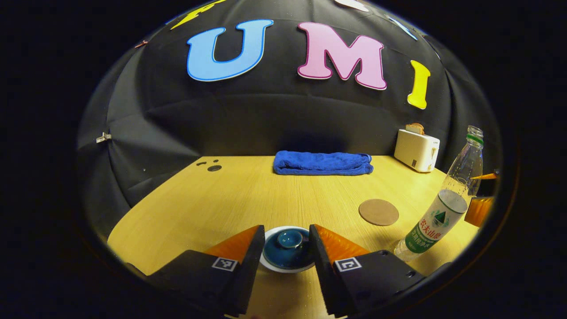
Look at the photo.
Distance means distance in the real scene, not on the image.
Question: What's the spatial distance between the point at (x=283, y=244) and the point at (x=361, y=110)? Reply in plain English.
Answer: Going straight from the point at (x=283, y=244) to the point at (x=361, y=110) covers 55.4 centimeters.

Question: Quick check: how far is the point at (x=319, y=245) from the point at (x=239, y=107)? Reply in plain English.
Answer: The straight-line distance between the point at (x=319, y=245) and the point at (x=239, y=107) is 50.8 centimeters.

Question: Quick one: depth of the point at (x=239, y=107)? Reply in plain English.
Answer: Seen from the camera, the point at (x=239, y=107) lies at a depth of 45.9 centimeters.

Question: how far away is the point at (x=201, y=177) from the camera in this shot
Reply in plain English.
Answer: The point at (x=201, y=177) is at a depth of 42.1 centimeters.

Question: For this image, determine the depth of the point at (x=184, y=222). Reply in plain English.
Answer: The depth at the point at (x=184, y=222) is 21.9 centimeters.

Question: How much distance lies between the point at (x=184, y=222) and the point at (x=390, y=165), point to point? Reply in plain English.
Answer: distance from the point at (x=184, y=222) to the point at (x=390, y=165) is roughly 71.8 centimeters

